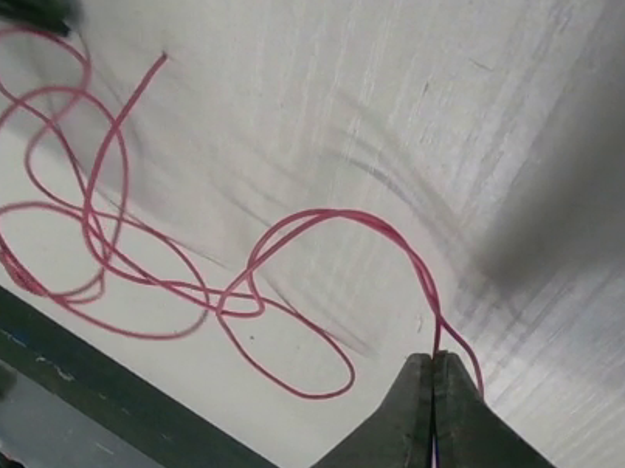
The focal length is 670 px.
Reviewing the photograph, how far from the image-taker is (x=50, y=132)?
8.18 inches

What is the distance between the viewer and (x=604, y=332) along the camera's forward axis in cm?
12.9

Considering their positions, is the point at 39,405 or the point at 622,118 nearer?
the point at 622,118

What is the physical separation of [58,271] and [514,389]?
7.67 inches

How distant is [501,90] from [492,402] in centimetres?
9.5

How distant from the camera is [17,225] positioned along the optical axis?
0.902 ft

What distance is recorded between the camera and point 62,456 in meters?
0.616

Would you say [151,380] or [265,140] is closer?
[265,140]

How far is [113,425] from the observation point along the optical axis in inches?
16.79

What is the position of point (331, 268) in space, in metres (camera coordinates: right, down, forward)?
(0.005, 0.009, 0.172)

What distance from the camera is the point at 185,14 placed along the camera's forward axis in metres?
0.141

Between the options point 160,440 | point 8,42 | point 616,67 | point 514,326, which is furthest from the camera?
point 160,440

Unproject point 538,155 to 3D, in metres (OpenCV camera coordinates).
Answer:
(0.039, -0.014, 0.111)

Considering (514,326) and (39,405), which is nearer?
(514,326)

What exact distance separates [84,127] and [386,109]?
10.1 cm

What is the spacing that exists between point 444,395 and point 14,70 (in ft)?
0.486

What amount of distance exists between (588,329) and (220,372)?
0.542 ft

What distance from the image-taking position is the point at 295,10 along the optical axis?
0.403 ft

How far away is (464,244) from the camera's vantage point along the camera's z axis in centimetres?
13.6

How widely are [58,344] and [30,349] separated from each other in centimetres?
4.9

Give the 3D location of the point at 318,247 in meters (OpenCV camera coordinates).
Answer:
(0.002, 0.003, 0.169)

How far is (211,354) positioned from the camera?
0.840 feet

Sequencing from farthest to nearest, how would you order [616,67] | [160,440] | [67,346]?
[160,440] > [67,346] > [616,67]
